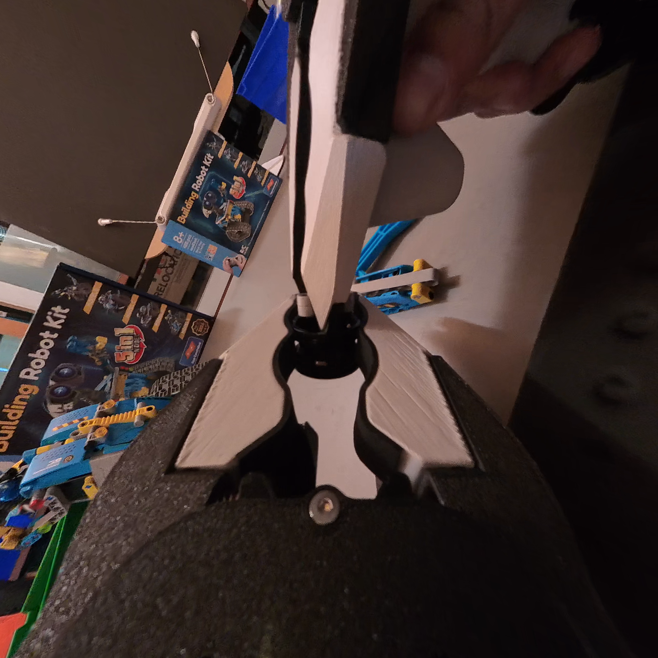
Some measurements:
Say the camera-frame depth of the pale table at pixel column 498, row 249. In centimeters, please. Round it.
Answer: 15 cm
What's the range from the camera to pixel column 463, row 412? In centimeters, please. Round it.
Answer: 8 cm
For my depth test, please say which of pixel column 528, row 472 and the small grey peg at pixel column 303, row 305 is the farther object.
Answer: The small grey peg at pixel column 303, row 305
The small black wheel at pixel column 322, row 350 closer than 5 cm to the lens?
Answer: No
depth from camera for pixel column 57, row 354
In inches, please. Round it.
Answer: 15 in
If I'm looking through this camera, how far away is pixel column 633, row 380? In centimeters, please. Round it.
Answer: 8 cm
